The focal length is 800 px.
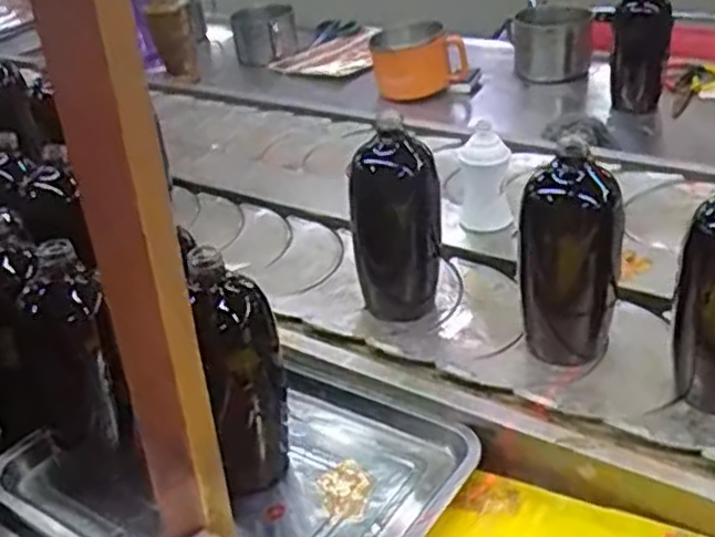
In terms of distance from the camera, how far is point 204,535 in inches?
17.45

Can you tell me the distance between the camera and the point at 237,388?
2.029 feet

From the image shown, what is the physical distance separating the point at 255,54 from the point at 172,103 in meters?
0.414

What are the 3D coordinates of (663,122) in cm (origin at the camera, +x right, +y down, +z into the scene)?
(48.6, -23.2, 126.9)

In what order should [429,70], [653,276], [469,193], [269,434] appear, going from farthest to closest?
[429,70]
[469,193]
[653,276]
[269,434]

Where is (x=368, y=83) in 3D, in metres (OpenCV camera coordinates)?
(0.020, -0.350, 1.510)

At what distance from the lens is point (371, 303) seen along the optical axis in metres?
0.820

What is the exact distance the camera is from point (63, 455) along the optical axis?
2.261 ft

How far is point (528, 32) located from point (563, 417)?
966 mm

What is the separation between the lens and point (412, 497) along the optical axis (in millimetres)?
625

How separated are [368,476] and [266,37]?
4.128ft

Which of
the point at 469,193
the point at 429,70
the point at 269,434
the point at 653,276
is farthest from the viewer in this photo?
the point at 429,70

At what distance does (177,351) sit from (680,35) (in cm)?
140.9

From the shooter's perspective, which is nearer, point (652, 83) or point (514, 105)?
point (652, 83)

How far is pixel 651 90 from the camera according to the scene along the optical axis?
1.306 m

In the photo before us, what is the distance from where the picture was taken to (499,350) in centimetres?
75.7

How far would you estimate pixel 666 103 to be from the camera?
130.1 centimetres

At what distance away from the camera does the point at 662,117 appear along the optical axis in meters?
1.280

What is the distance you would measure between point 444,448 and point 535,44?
0.986 meters

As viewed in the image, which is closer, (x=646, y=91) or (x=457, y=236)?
(x=457, y=236)

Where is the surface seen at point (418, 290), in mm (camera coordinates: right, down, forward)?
(62, 22, 804)

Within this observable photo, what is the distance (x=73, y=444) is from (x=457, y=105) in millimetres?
973
